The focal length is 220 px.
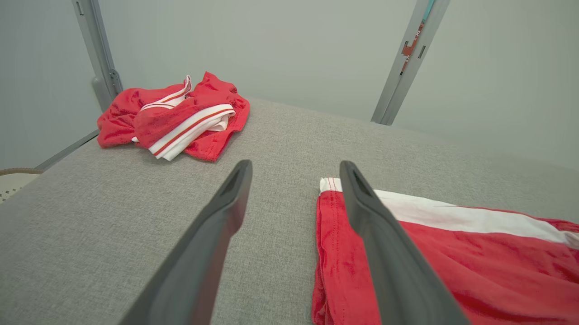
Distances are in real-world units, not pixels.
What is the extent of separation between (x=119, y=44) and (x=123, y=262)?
0.88 m

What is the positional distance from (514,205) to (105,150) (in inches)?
21.95

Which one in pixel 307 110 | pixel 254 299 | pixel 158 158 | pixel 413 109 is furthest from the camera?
pixel 413 109

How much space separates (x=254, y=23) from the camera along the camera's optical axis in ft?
2.14

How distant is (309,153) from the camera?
12.55 inches

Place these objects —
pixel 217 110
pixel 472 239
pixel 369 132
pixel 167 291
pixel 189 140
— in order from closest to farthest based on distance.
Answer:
pixel 167 291 < pixel 472 239 < pixel 189 140 < pixel 217 110 < pixel 369 132

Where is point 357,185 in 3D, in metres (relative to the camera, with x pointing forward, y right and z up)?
(0.087, 0.027, -0.012)

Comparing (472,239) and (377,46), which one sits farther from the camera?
(377,46)

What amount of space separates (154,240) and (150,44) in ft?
2.58

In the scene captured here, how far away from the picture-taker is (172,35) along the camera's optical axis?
2.324ft

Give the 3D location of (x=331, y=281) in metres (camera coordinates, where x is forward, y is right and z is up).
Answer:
(0.175, 0.034, -0.102)

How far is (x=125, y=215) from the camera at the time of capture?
0.689ft

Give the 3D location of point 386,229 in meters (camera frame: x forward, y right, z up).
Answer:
(0.069, 0.030, -0.023)

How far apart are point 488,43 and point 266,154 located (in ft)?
2.33

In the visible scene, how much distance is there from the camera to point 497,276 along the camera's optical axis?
0.18 meters

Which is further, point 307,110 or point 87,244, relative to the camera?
point 307,110

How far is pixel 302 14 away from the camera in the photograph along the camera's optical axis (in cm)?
62.0

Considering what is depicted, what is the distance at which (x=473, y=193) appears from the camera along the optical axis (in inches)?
11.72

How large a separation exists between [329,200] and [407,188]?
12.3 centimetres

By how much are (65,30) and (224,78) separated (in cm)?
44.7

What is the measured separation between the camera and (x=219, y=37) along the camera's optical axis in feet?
2.26

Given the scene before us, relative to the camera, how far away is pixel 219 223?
74 millimetres

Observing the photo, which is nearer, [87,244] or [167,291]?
[167,291]
